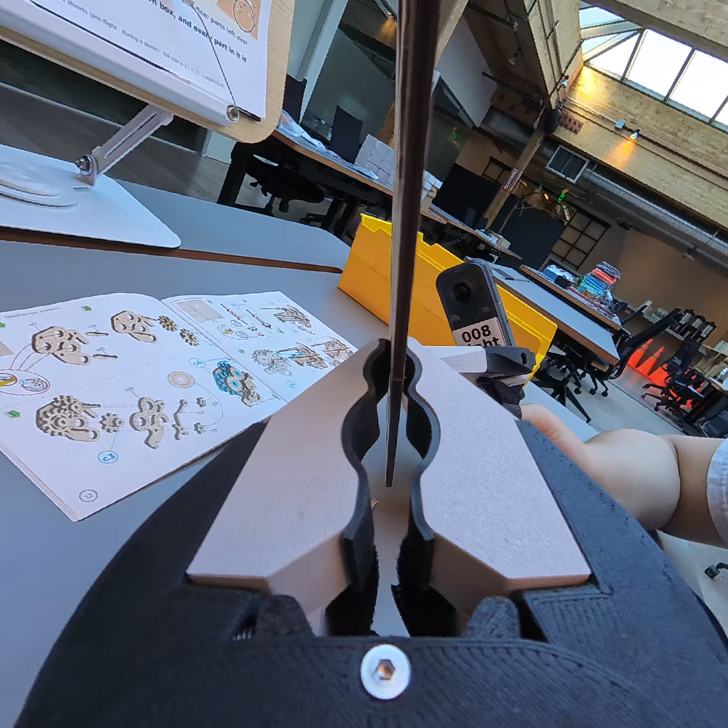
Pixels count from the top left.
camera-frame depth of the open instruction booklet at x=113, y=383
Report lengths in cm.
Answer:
24.8 centimetres or so.
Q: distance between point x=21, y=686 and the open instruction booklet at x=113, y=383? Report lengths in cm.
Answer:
About 14.8 centimetres apart.
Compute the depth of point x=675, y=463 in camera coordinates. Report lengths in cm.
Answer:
Roughly 38.2 centimetres from the viewpoint.
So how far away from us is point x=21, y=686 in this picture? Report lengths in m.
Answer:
The depth is 0.132 metres.
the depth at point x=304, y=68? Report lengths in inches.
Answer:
It's 193.6 inches away.
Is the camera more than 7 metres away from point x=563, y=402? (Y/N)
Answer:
N
